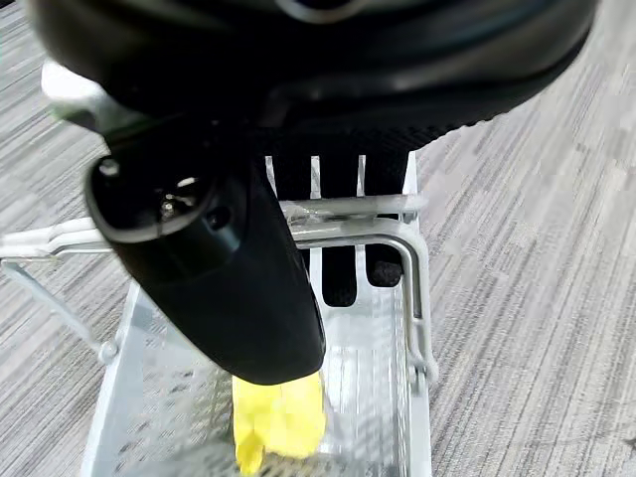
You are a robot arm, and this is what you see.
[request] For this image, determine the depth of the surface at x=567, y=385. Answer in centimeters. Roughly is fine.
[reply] 57 cm.
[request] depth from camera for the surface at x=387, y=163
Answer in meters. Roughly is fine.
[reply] 0.09 m.
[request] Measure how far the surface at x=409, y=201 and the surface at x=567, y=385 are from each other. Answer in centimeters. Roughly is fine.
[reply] 71 cm.
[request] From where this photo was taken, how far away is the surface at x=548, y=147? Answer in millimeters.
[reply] 877 mm.
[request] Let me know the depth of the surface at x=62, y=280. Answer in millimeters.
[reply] 706 mm.
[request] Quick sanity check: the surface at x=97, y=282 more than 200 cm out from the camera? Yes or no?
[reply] No.
